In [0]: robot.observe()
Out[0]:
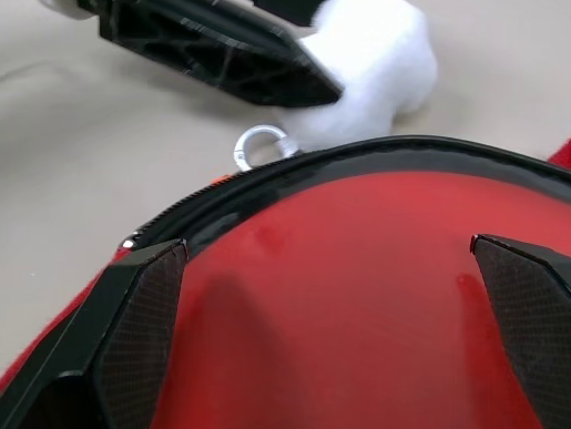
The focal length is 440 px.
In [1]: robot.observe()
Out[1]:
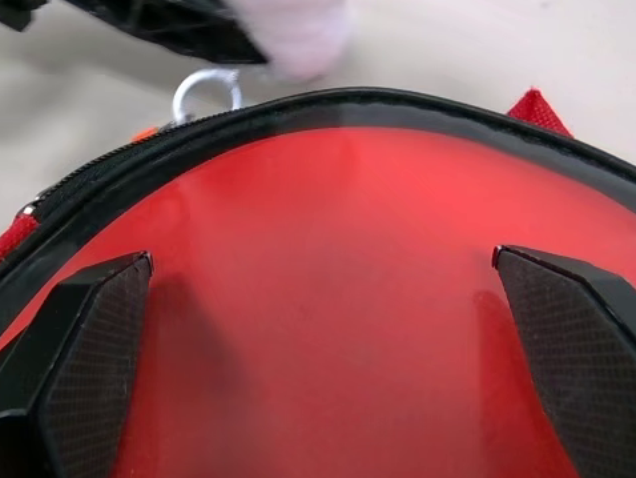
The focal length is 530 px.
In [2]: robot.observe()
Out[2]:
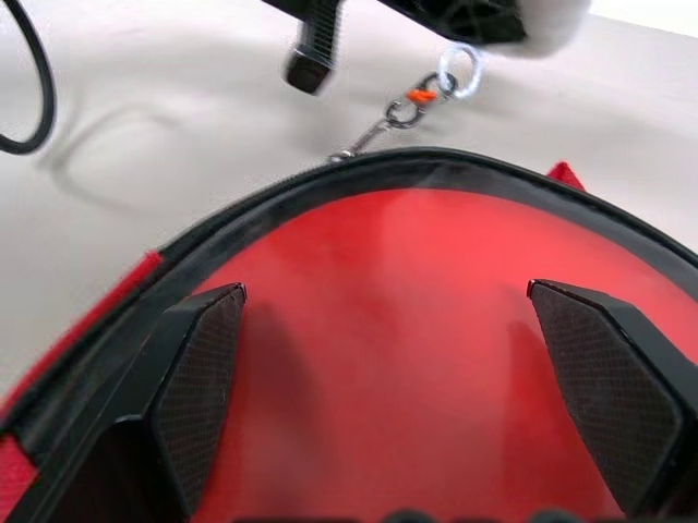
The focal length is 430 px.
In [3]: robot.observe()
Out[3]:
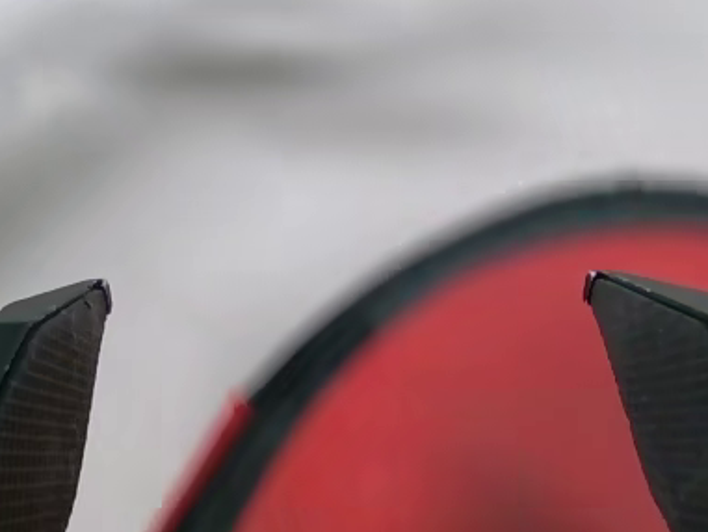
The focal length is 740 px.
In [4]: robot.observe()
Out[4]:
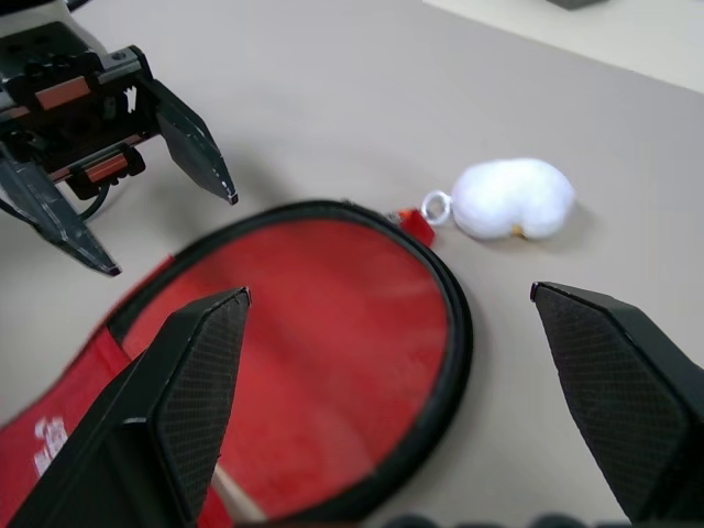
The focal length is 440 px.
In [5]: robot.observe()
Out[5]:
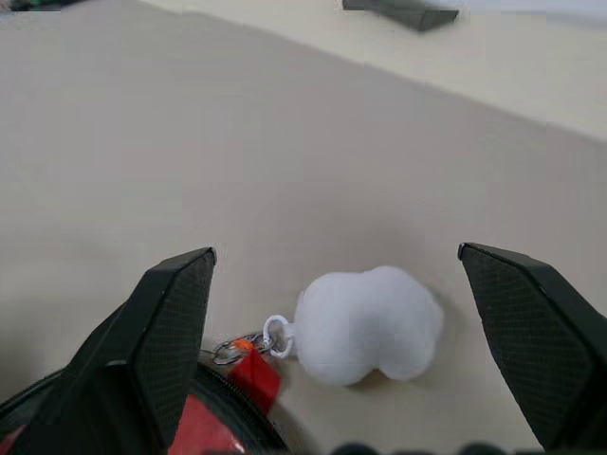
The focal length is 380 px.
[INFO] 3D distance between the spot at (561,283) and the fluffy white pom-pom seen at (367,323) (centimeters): 9.4
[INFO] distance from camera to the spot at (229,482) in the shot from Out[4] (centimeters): 18.0
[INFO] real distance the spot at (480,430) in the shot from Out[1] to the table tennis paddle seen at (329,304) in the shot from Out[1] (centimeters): 3.5
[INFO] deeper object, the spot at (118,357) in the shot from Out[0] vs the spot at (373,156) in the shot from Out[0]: spot at (373,156) in the shot from Out[0]
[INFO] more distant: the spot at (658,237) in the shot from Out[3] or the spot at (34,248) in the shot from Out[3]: spot at (34,248) in the shot from Out[3]
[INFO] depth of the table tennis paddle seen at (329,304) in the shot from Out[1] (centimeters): 10.8
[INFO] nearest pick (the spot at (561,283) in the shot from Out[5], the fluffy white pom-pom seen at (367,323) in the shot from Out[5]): spot at (561,283) in the shot from Out[5]
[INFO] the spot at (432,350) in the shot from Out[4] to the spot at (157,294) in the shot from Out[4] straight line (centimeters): 15.3
